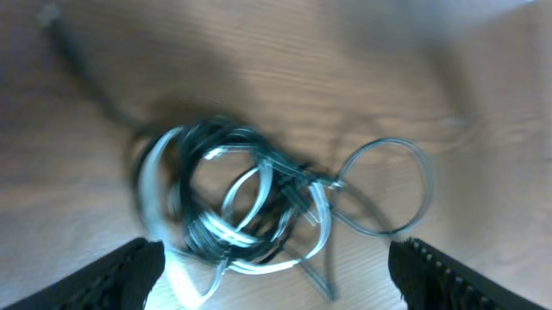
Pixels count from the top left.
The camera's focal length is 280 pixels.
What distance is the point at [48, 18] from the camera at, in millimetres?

151

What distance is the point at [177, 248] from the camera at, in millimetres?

183

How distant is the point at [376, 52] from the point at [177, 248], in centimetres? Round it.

29

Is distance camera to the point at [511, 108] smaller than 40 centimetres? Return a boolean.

false

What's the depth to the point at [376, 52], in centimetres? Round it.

32

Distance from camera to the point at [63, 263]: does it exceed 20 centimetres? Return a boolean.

false

